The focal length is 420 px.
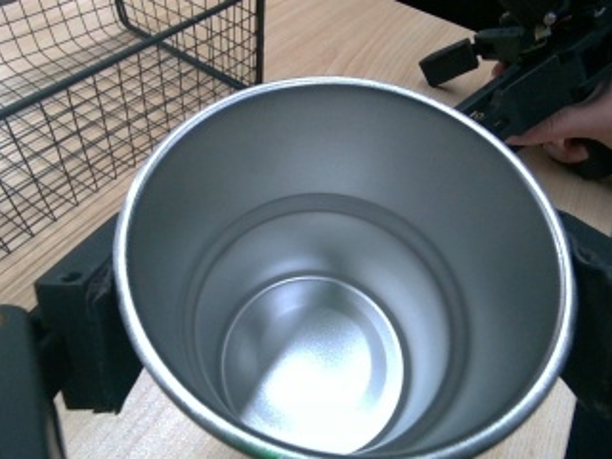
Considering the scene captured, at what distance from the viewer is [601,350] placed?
0.235 feet

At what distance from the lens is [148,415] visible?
0.176m

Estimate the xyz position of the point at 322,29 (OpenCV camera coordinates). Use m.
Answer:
(0.015, -0.182, 0.376)

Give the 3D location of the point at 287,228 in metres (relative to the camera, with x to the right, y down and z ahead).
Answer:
(-0.005, 0.000, 0.114)

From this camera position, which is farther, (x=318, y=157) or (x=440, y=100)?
(x=440, y=100)

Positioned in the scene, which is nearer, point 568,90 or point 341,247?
point 341,247

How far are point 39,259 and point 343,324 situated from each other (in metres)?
0.176

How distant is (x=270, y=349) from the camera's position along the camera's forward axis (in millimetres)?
116

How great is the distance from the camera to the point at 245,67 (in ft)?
1.074

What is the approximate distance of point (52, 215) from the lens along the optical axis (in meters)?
0.226

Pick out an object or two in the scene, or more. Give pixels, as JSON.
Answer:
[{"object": "black wire basket", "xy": [50, 115]}]

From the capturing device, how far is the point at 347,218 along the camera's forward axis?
4.44 inches

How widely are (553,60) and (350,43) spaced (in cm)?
19.2

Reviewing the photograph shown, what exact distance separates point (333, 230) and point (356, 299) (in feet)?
0.076

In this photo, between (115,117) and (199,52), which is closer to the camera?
(115,117)

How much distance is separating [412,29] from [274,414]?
389 mm

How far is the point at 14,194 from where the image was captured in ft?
0.763

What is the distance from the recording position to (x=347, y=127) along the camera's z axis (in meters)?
0.099
